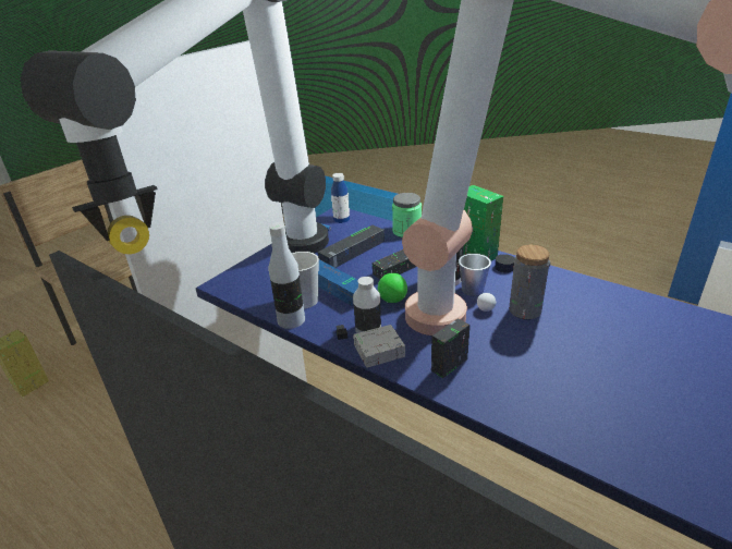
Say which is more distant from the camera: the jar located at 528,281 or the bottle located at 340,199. The bottle
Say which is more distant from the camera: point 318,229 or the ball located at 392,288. Point 318,229
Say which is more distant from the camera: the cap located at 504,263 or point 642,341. The cap located at 504,263
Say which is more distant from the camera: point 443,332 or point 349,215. Point 349,215
